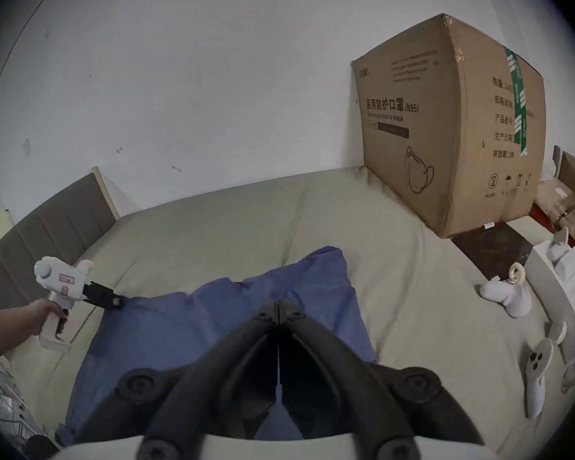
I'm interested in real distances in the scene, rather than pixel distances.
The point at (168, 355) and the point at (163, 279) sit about 0.234 metres from each other.
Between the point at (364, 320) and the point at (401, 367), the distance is 0.098 metres.
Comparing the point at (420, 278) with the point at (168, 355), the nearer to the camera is the point at (168, 355).
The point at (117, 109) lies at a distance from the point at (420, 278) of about 1.405 metres.
